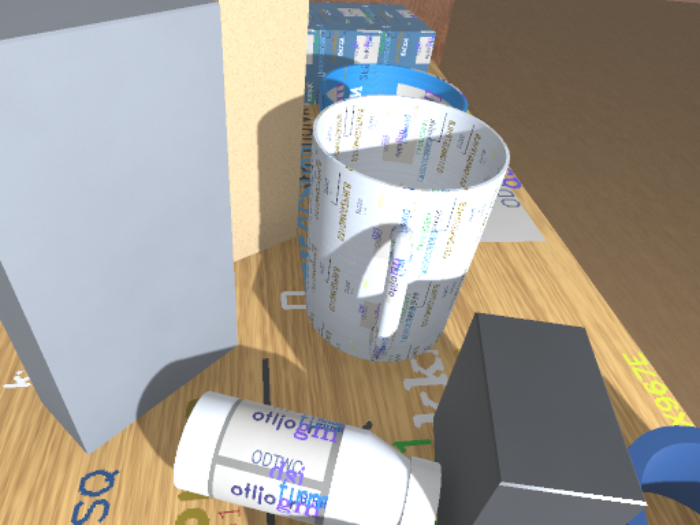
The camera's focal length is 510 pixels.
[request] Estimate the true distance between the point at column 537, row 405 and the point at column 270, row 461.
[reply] 4.2 in
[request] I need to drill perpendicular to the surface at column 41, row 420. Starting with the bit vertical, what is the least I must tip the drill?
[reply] 0 degrees
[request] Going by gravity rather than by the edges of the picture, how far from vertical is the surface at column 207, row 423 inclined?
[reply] 82 degrees
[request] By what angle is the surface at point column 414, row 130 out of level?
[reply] 89 degrees
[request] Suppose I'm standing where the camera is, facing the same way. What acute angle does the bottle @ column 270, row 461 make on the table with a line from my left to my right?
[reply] 12 degrees
